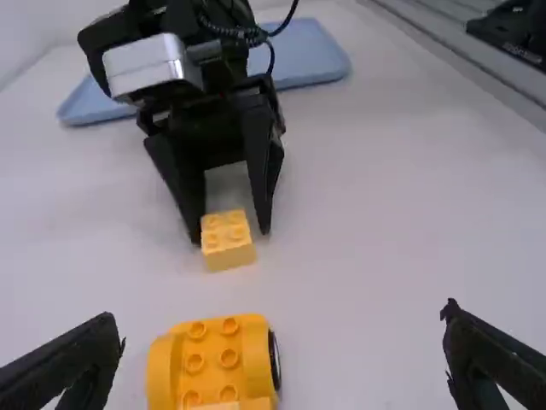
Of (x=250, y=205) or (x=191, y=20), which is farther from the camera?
(x=250, y=205)

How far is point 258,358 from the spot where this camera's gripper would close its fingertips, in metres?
0.06

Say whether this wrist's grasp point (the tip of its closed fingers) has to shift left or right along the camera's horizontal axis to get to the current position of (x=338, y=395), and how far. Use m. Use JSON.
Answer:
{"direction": "right", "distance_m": 0.027}

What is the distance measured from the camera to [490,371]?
0.07 metres

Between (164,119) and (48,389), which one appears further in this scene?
(164,119)

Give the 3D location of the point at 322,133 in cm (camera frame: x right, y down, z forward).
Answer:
(4.2, -7.4, 33.1)

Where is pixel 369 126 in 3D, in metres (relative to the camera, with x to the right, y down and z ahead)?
(0.089, -0.081, 0.330)

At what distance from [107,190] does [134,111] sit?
0.15 metres

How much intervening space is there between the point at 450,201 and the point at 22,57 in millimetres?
796

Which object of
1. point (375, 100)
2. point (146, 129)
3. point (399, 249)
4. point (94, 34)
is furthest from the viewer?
point (375, 100)

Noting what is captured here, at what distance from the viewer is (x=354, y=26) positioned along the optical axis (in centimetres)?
58.0

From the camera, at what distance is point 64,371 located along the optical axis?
7.1 centimetres

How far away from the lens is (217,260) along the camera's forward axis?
0.22 meters

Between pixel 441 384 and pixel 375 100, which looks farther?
pixel 375 100

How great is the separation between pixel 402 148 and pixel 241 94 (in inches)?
6.07

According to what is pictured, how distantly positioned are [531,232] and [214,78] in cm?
22.6

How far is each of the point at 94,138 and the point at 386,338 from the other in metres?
0.38

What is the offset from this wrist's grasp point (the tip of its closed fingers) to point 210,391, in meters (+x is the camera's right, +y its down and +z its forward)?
(-0.031, 0.044, 0.047)

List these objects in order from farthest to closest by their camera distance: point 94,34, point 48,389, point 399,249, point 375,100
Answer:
1. point 375,100
2. point 399,249
3. point 94,34
4. point 48,389

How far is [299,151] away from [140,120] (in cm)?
14.1

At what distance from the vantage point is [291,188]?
0.902 ft

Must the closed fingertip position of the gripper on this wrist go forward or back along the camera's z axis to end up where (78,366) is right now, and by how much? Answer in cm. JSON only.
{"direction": "back", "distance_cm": 1.9}

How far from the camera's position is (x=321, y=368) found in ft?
0.55

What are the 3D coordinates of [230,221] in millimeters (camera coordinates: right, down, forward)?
(-34, 9, 228)

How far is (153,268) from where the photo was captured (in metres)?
0.23

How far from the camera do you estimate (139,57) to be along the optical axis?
0.543 feet

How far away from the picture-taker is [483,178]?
0.26 metres
